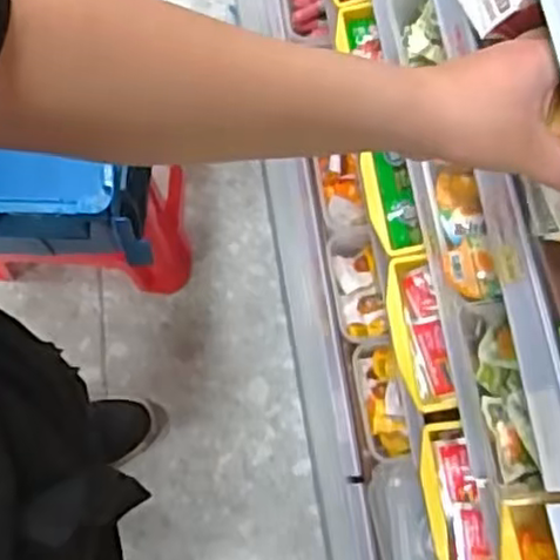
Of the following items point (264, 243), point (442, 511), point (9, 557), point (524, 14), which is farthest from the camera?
point (264, 243)

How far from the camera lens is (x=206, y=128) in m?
0.394

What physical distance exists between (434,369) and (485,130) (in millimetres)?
512

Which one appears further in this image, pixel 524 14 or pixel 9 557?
pixel 524 14

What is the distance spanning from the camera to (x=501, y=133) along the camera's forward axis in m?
0.433

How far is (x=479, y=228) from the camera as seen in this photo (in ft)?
2.289

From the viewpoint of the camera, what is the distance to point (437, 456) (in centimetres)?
87.2

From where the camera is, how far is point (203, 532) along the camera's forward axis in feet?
4.451

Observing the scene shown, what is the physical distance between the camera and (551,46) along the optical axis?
0.448 meters

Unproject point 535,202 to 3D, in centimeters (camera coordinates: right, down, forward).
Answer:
(17.1, -5.3, 50.8)

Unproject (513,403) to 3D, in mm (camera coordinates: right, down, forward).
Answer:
(206, 105, 697)

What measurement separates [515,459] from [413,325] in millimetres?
222

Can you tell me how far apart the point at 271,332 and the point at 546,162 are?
3.413ft

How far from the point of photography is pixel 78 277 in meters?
1.419

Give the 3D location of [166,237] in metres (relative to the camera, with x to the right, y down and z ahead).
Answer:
(-0.200, -0.078, 1.335)

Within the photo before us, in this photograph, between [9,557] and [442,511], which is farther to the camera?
[442,511]

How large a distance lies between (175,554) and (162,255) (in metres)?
0.499

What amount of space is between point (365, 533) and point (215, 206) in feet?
2.134

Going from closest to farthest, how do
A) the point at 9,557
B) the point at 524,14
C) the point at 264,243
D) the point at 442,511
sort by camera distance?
the point at 9,557 → the point at 524,14 → the point at 442,511 → the point at 264,243

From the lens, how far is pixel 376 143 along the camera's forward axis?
1.445ft

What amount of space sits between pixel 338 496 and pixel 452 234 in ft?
2.306

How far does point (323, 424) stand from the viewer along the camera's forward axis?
131.4 centimetres
